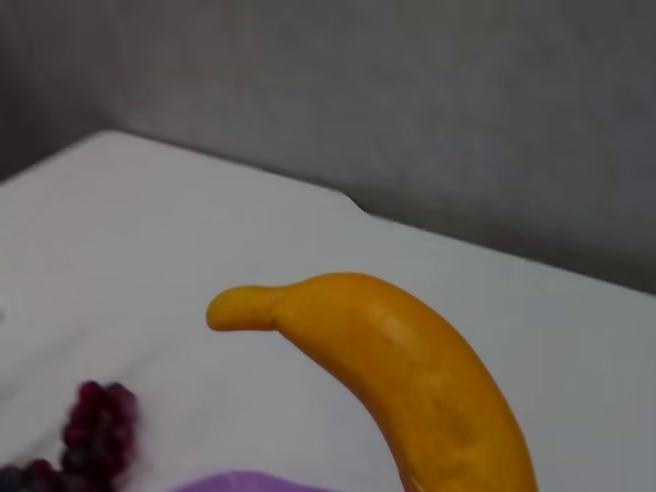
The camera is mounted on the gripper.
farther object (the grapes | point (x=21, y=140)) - Point (x=21, y=140)
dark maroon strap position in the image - Not in frame
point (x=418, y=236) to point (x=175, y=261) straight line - 9.5 in
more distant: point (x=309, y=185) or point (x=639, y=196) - Point (x=309, y=185)
